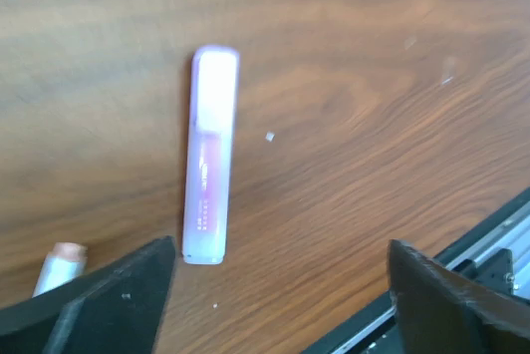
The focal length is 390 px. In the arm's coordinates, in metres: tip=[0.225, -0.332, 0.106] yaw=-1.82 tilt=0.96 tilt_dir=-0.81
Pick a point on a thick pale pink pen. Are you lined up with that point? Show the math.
Thick pale pink pen: at (216, 63)
Where the gripper would land, going straight down: (193, 220)
Gap right in the image: about 0.011 m
Gap up in the image: about 0.084 m
Image right, in the arm's axes = (cos(yaw), sin(yaw)) = (cos(-1.82), sin(-1.82)) = (-0.247, -0.969)
Image up, in the arm's axes = (-sin(yaw), cos(yaw)) = (0.969, -0.247)
Move = gap right * image right + gap up * image up = 0.011 * (-0.247, -0.969) + 0.084 * (0.969, -0.247) = (0.079, -0.031) m
Goal = tip + move = (0.225, -0.332) + (0.079, -0.031) = (0.304, -0.363) m
Length of the move = sqrt(0.079^2 + (-0.031)^2) = 0.085 m
Lined up (within 0.02 m)? 0.085 >= 0.02, so no
